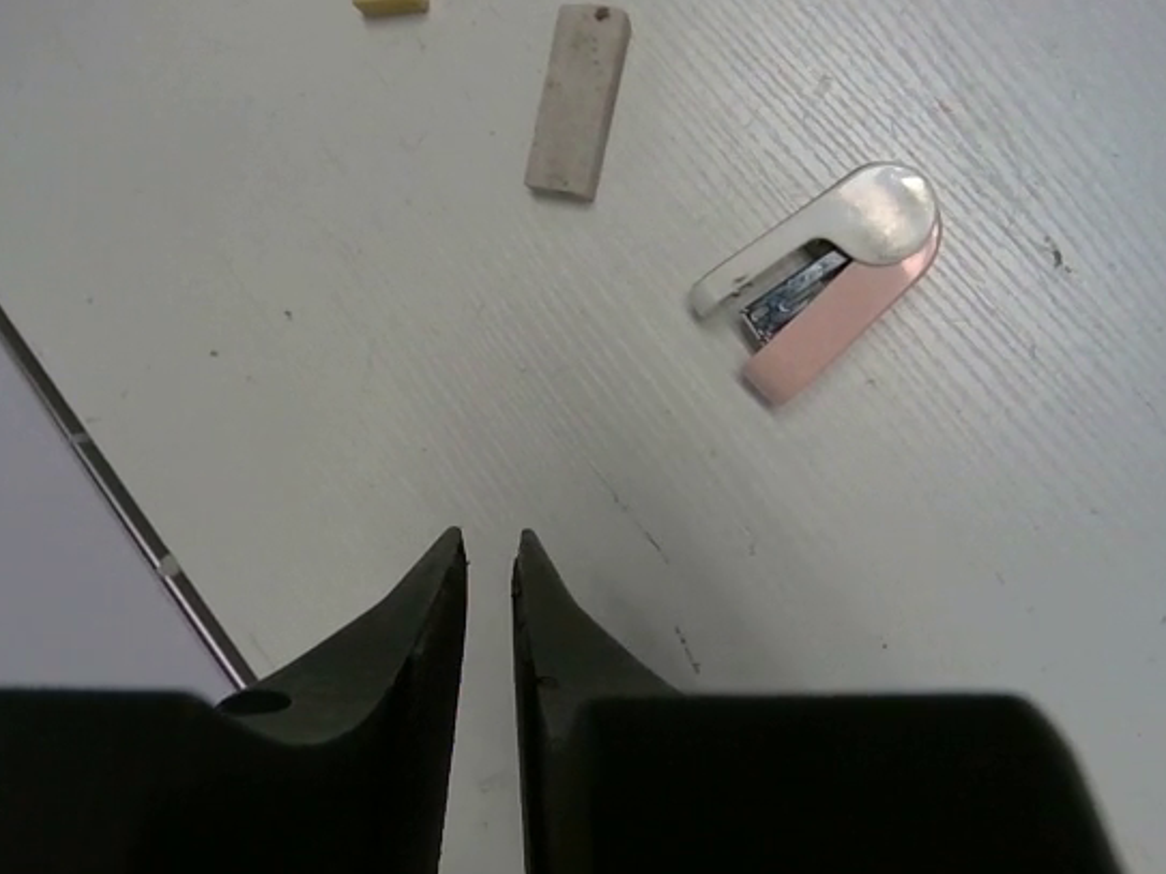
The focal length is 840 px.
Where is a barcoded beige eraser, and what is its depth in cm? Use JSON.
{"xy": [589, 35], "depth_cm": 24.7}
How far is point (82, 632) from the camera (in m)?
0.343
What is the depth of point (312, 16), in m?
0.284
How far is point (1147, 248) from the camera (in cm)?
22.0
